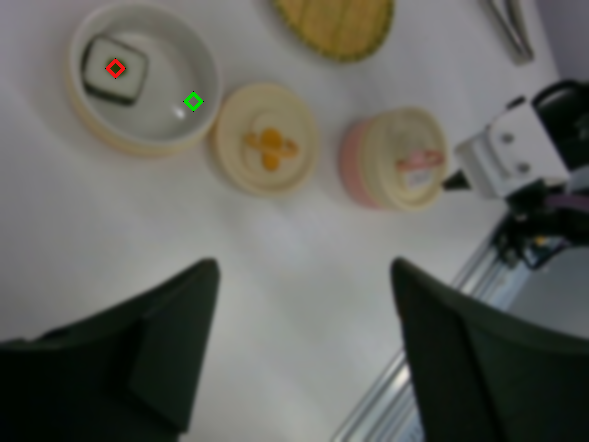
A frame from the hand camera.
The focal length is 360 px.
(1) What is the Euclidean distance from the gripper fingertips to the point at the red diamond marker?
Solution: Roughly 23.6 centimetres
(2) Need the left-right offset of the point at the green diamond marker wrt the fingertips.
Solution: Left: 9.9 centimetres
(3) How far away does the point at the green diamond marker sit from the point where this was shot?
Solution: Roughly 32.4 centimetres
